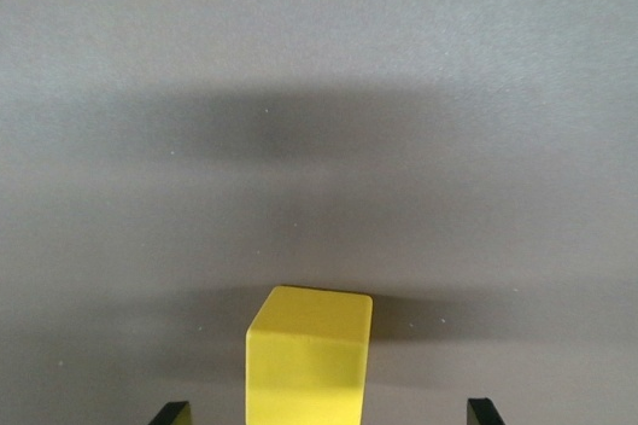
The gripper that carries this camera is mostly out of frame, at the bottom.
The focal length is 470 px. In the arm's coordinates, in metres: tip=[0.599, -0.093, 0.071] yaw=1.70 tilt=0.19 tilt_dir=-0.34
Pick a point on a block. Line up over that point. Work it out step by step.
Block: pixel (308, 364)
Going straight down, the gripper lands at: (341, 361)
Gap right in the picture ≈ -0.013 m
Gap up in the picture ≈ -0.002 m
Picture right, in the arm's axes = (cos(yaw), sin(yaw)) = (cos(1.70), sin(1.70)) = (-0.129, 0.992)
Picture up, in the arm's axes = (-sin(yaw), cos(yaw)) = (-0.992, -0.129)
Move = gap right · picture right + gap up · picture up = -0.013 · (-0.129, 0.992) + (-0.002) · (-0.992, -0.129) = (0.004, -0.013) m
Target = tip + move = (0.599, -0.093) + (0.004, -0.013) = (0.603, -0.106) m
Distance to move = √(0.004² + (-0.013)²) = 0.014 m
Already lined up (within 0.02 m)? 0.014 < 0.02, so yes
